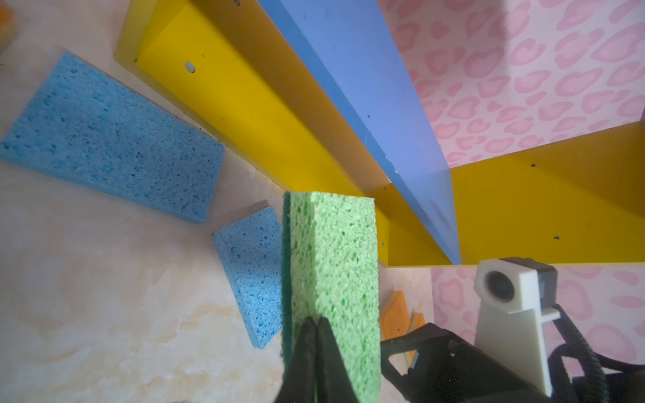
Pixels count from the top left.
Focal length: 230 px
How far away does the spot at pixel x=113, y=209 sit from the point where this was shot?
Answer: Looks like 0.168 metres.
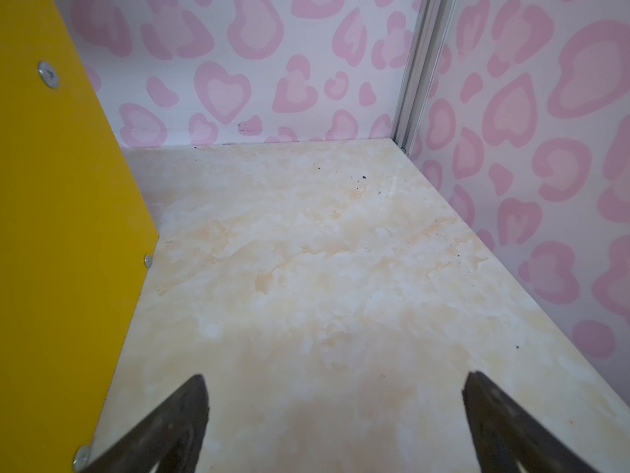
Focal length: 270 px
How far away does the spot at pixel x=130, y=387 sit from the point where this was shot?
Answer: Looks like 0.173 metres.
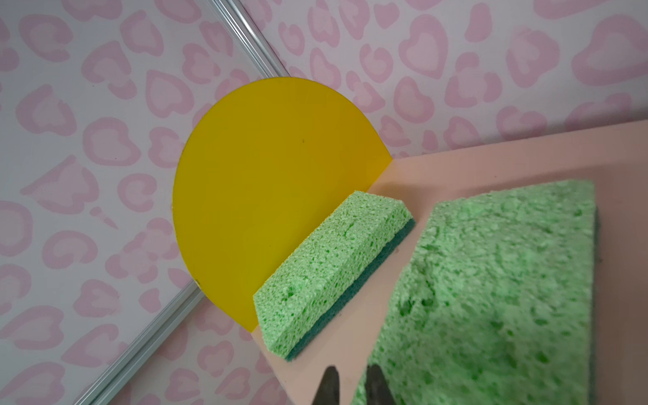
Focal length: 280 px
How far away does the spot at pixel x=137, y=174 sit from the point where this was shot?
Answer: Looks like 0.494 metres.
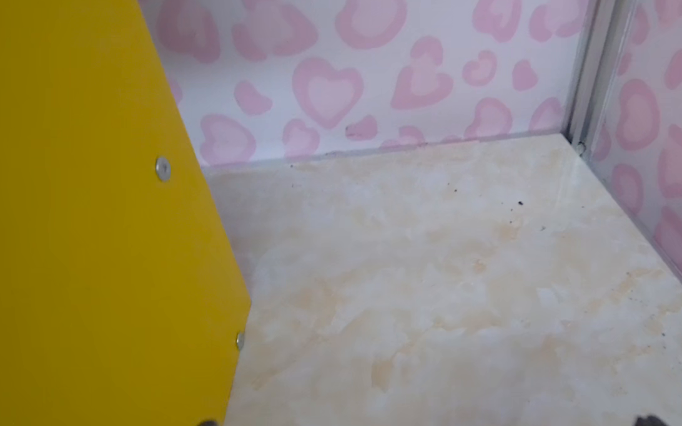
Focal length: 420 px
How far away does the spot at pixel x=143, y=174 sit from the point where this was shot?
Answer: Looks like 0.204 metres.
